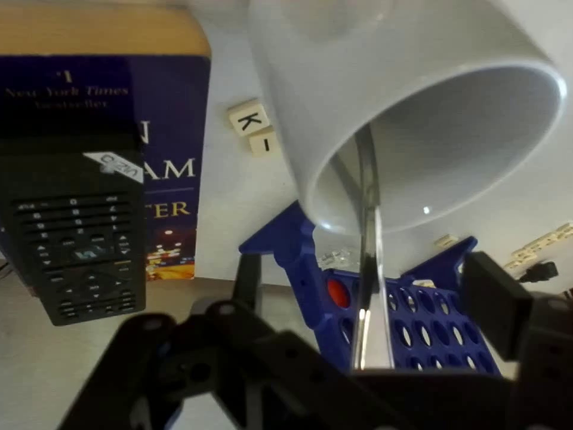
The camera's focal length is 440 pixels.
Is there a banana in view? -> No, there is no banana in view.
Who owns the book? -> Can't tell from the photo.
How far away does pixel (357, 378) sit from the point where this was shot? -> Approx. 9.1 centimeters
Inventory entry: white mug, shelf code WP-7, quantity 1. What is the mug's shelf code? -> The mug's shelf code is WP-7.
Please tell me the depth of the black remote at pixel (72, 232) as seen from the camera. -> Approx. 18.8 centimeters
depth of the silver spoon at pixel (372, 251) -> Approx. 16.4 centimeters
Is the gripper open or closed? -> It looks open.
